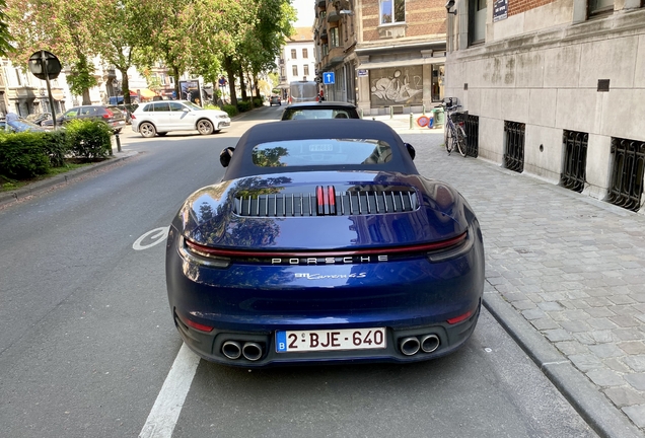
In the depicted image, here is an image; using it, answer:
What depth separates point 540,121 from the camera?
8.59 metres

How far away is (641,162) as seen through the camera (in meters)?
6.31

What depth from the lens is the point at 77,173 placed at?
12625mm

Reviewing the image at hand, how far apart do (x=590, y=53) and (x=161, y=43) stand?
1156 inches

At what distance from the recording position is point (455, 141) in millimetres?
12773

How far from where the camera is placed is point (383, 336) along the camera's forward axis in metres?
2.64

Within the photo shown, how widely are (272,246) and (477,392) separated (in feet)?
4.93

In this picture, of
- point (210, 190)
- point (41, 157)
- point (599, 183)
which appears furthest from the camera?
point (41, 157)

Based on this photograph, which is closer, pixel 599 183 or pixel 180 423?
pixel 180 423

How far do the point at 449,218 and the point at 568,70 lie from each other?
6.23 m

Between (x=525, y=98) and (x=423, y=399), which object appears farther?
(x=525, y=98)

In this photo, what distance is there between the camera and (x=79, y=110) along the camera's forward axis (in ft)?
88.1

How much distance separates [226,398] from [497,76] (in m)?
9.50

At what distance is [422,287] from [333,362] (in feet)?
2.07

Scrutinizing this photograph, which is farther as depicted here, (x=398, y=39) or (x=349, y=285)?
(x=398, y=39)

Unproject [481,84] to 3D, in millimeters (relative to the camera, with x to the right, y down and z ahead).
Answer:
(3654, -3094, 11328)

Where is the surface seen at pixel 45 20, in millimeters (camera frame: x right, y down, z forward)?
(-18604, -13299, 33000)

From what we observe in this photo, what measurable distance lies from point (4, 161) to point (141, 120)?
13.9 m

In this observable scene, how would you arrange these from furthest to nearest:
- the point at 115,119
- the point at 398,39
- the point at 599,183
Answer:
the point at 398,39 → the point at 115,119 → the point at 599,183

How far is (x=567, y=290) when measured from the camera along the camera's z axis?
13.5 ft

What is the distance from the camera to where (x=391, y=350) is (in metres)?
2.67

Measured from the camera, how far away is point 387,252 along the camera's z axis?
259cm

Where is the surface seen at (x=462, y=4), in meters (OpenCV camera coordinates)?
(3.55, -5.42, 12.42)
